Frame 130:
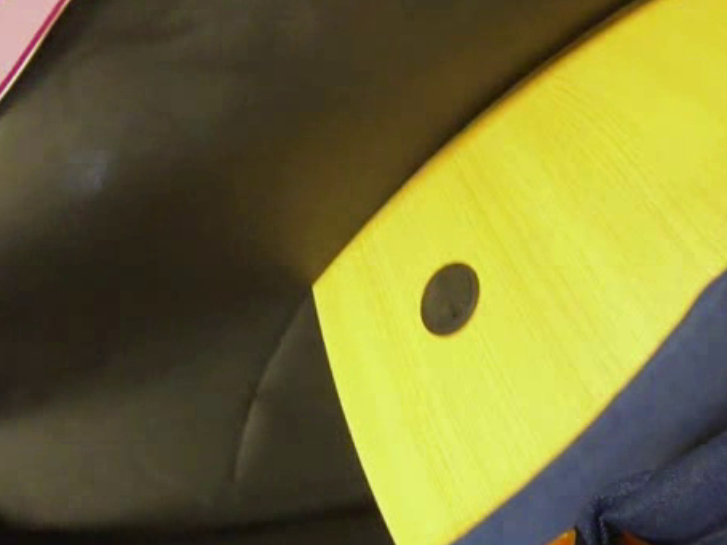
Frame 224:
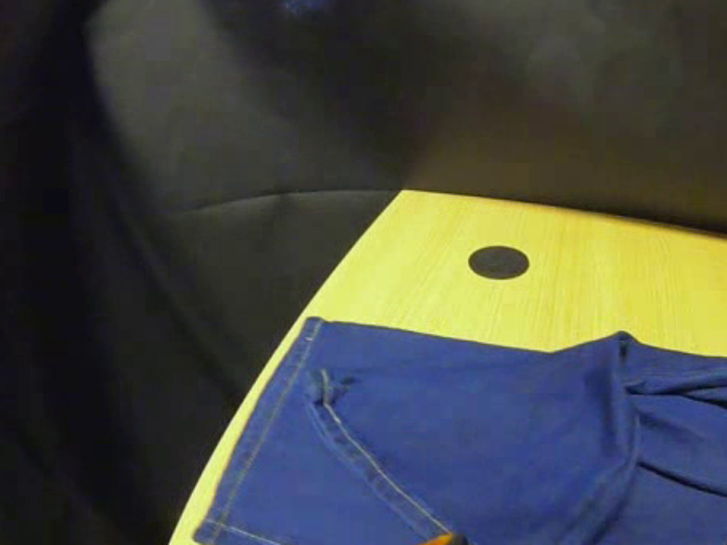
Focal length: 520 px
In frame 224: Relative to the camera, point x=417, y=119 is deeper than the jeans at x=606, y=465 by 29 cm.
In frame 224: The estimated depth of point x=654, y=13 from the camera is 35 cm.
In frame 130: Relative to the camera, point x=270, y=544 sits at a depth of 56 cm.
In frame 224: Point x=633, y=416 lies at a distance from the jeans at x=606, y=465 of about 4 cm.
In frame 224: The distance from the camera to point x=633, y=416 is 26 cm.
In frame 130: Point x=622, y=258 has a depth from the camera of 25 cm.
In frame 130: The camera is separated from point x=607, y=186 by 28 cm.
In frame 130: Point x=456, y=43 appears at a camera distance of 33 cm.
